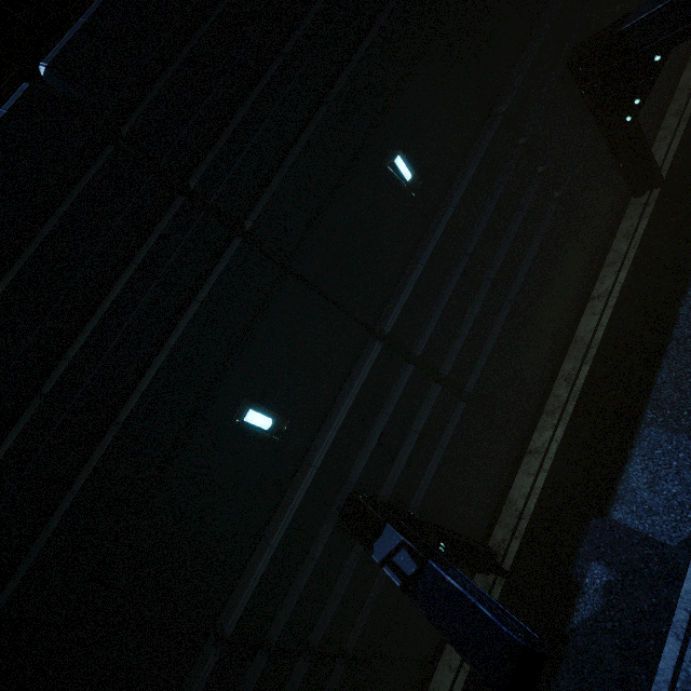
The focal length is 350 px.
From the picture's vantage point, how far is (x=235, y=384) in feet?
18.6

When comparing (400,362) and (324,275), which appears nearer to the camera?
(324,275)

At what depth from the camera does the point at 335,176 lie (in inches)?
237

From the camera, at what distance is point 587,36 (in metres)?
9.12

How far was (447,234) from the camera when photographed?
7348 millimetres

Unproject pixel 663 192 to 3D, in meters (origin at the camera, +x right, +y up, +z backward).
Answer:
(9.53, 4.58, -10.36)

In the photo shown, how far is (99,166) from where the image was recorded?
14.4ft

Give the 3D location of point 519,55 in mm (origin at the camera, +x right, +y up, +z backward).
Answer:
(4160, 6916, -8242)

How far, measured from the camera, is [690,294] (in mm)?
8484

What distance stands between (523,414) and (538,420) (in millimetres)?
564

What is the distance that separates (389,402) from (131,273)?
4984 millimetres

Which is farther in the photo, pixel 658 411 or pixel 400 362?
pixel 658 411

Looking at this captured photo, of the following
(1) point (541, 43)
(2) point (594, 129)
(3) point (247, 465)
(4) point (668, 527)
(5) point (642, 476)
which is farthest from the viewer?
(2) point (594, 129)

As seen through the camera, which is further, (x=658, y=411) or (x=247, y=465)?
(x=658, y=411)

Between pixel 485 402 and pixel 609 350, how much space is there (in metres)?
3.95

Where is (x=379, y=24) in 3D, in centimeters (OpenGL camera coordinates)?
(61, 573, -616)

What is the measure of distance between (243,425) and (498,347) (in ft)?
20.4

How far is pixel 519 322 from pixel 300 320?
588cm

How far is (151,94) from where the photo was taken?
462 cm

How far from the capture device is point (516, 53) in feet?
26.9

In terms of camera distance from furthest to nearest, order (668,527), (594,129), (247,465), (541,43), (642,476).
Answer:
(594,129)
(541,43)
(642,476)
(668,527)
(247,465)

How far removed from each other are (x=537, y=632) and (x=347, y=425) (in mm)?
6238

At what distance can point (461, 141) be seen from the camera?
24.9 feet
